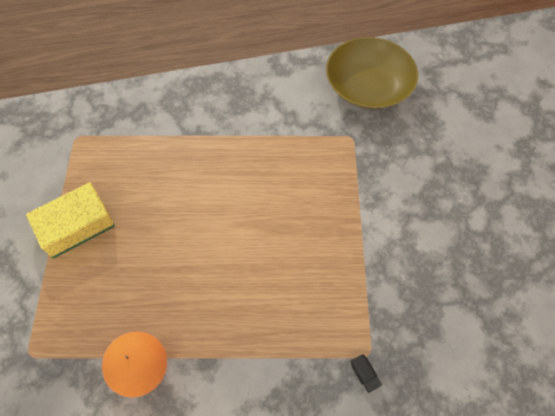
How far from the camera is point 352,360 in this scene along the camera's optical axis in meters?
0.631

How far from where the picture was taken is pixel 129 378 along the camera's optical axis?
57.4 cm

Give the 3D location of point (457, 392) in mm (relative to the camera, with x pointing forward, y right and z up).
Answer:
(628, 218, -223)

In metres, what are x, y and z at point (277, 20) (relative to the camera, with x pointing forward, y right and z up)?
(1.990, 0.002, 0.719)

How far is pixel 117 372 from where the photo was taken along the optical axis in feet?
1.888

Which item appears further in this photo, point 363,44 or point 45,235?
point 363,44

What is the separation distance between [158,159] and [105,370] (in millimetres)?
324

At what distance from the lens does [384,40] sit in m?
0.848

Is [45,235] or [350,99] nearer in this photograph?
[45,235]

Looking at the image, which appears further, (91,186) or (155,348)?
(91,186)

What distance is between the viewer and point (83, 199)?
705mm

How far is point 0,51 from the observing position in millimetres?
1913

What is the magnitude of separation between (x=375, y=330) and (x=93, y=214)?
15.81 inches

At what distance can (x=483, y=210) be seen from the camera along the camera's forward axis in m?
0.743

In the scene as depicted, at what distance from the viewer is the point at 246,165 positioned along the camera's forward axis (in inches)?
30.58

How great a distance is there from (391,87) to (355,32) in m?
1.218

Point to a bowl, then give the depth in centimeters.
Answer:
(371, 73), 85.5 centimeters

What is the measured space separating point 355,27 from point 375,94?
4.117 feet
